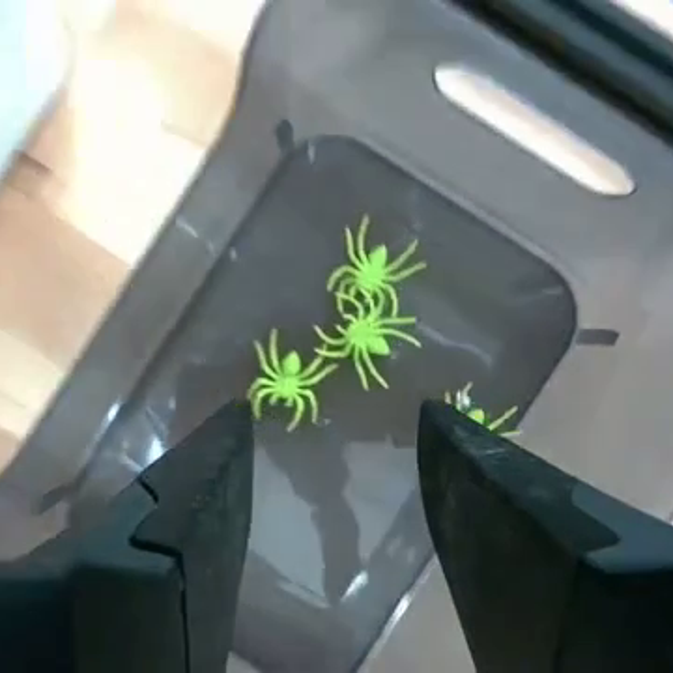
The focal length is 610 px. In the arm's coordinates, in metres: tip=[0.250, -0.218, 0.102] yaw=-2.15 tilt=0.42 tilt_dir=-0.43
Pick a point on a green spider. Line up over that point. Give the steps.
Green spider: at (285, 384)
Spot straight below the gripper: (342, 402)
Gap right in the picture: about -0.020 m
Gap up in the picture: about 0.006 m
Picture right, in the arm's axes = (cos(yaw), sin(yaw)) = (cos(-2.15), sin(-2.15)) = (-0.547, -0.837)
Picture up, in the arm's axes = (-sin(yaw), cos(yaw)) = (0.837, -0.547)
Move = gap right * picture right + gap up * picture up = -0.020 * (-0.547, -0.837) + 0.006 * (0.837, -0.547) = (0.016, 0.013) m
Target = tip + move = (0.250, -0.218) + (0.016, 0.013) = (0.266, -0.205) m
Distance to move = sqrt(0.016^2 + 0.013^2) = 0.021 m
Lined up before the move (within 0.02 m)? 0.021 >= 0.02, so no
